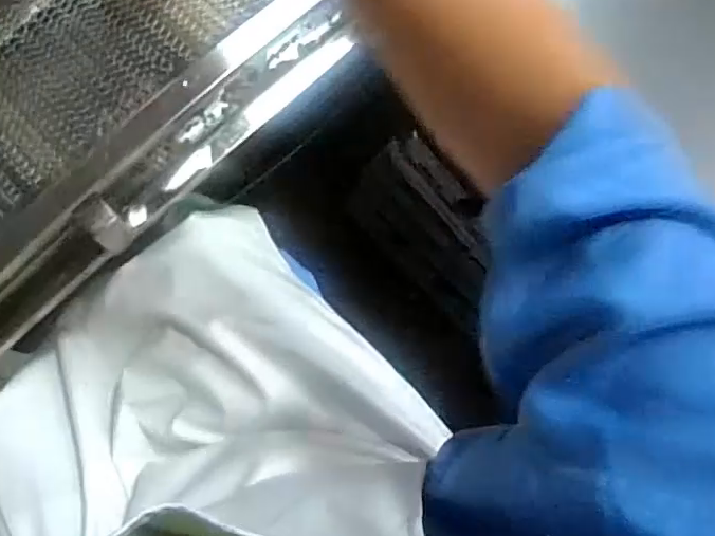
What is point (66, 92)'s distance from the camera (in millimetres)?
456

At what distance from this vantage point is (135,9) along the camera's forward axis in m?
0.48

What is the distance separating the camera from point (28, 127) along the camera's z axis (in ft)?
1.47

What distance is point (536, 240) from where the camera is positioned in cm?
24.9

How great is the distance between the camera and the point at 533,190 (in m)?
0.25

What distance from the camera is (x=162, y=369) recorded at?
559mm

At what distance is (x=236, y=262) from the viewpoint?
22.97 inches
